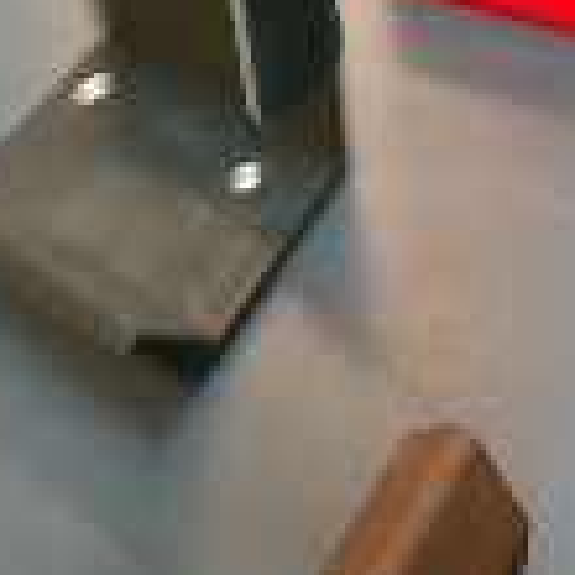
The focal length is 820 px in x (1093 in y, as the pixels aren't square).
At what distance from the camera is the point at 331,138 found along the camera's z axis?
297 mm

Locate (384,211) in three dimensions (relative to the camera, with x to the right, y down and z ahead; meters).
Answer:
(0.035, -0.020, 0.295)

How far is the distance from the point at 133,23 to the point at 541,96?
0.160 m

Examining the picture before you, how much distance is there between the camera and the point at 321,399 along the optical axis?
258 mm

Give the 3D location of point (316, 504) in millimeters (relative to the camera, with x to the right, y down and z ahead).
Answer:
(9, 48, 240)

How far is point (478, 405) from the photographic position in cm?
24.7

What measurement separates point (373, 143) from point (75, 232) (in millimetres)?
110

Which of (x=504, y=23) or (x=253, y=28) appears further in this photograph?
(x=504, y=23)

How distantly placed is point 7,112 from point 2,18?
5.0 centimetres

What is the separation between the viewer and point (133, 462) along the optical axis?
25.8 cm

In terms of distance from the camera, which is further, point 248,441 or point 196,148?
point 196,148

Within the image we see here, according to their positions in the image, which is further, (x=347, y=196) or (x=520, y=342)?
(x=347, y=196)

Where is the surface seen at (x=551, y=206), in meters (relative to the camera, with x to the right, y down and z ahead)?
(0.094, -0.022, 0.284)

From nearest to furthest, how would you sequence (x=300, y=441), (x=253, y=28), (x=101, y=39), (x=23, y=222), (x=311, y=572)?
1. (x=253, y=28)
2. (x=311, y=572)
3. (x=300, y=441)
4. (x=23, y=222)
5. (x=101, y=39)

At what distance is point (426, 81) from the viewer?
1.072 ft

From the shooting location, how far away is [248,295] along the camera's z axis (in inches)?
10.86

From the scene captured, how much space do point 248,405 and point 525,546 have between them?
0.096 metres

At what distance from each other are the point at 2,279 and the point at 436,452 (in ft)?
0.576

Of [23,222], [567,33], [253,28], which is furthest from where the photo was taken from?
[567,33]

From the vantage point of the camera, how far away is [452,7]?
13.71 inches

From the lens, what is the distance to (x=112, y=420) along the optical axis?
10.52 inches

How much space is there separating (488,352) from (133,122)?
6.05 inches

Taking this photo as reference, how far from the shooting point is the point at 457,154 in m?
0.304
